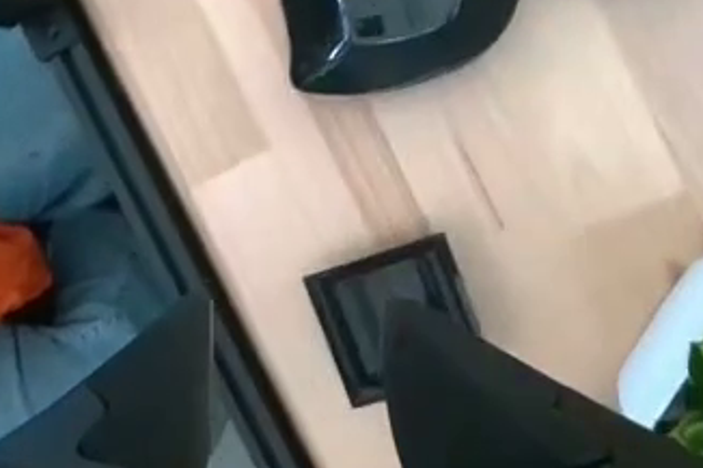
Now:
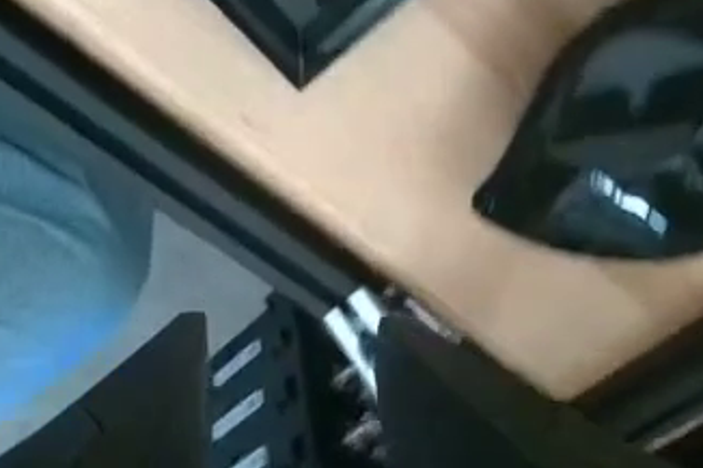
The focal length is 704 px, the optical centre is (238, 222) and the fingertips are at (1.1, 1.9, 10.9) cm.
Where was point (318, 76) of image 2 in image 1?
[366, 405]
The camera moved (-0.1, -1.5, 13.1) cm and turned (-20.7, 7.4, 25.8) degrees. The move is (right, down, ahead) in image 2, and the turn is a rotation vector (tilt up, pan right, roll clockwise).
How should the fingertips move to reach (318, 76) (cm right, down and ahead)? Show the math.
Match in image 1: (366, 405)
Lens distortion: small
With the camera's turn undone = (366, 405) rotated by (20.7, -7.4, -25.8) degrees = (283, 102)
Disparity in x = 283 - 318 = -35 px
Pixels from centre = 283 - 238 = 45 px
Depth = (focal length * move right - pixels from centre * move ahead) / disparity = (704 * (-0.1) - 45 * 13.1) / (-35) = (-70.4 - 589.5) / (-35) = -659.9 / (-35) = 18.9 cm
Right of the camera = (x - centre x) * depth / focal length = (318 - 238) * 18.9 / 704 = 2.1 cm
Down from the camera = (y - centre y) * depth / focal length = (76 - 222) * 18.9 / 704 = -3.9 cm
Offset = (right, down, depth) - fingertips = (2.1, -3.9, 18.9) - (1.1, 1.9, 10.9) = (1.0, -5.8, 8.0) cm
Between the fingers? no
